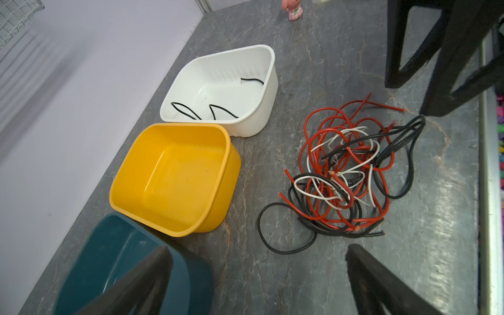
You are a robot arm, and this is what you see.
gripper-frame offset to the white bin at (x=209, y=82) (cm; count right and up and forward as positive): [-11.0, 4.1, 41.4]
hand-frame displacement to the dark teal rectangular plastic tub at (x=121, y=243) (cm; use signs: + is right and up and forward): [-25.0, -20.2, 17.1]
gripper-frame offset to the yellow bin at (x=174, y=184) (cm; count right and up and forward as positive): [-16.0, -12.2, 23.6]
